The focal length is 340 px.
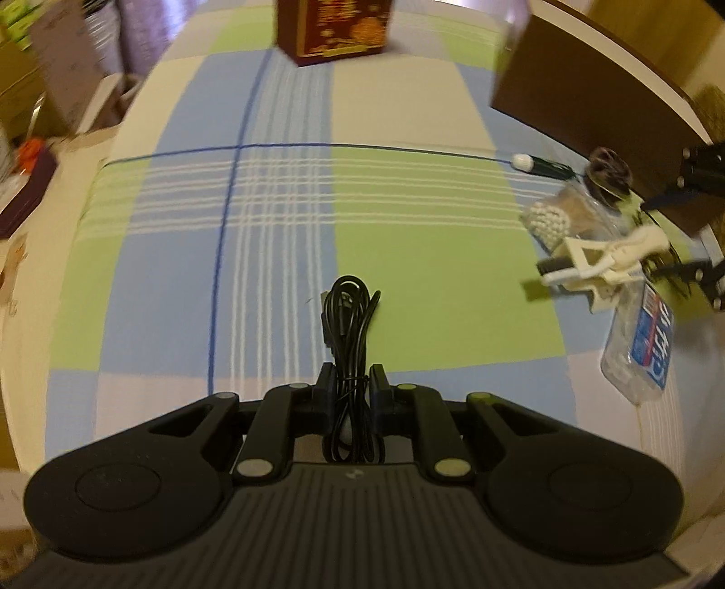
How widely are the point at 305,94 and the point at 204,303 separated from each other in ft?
0.691

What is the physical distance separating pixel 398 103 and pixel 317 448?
0.289m

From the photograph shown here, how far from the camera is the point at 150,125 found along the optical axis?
24.0cm

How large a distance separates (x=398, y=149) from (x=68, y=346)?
28.3cm

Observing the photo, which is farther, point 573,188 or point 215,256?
point 573,188

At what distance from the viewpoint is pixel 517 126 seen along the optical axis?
0.292 metres

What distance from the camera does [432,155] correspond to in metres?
0.255

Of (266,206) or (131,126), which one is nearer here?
(266,206)

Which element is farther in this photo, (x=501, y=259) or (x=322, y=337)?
(x=501, y=259)

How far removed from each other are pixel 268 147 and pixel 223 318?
138 mm

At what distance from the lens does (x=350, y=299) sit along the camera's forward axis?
182mm

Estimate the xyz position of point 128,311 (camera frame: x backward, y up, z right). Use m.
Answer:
(-0.175, -0.014, -0.140)

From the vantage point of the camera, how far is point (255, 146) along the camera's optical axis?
0.783 ft

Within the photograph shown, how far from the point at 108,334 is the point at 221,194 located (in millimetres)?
121

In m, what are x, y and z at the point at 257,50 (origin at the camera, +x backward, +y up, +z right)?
(-0.300, 0.269, -0.109)

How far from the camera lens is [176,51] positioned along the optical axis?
29.6 centimetres

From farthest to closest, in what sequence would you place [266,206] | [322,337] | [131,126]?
[131,126] → [266,206] → [322,337]

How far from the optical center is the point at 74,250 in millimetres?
186

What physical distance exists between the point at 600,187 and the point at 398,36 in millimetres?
310

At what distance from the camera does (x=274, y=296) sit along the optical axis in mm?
190

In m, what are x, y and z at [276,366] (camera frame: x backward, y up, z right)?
(-0.174, -0.041, -0.042)

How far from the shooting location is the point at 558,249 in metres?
0.211

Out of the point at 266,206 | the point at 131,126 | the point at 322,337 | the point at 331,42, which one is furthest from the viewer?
the point at 331,42
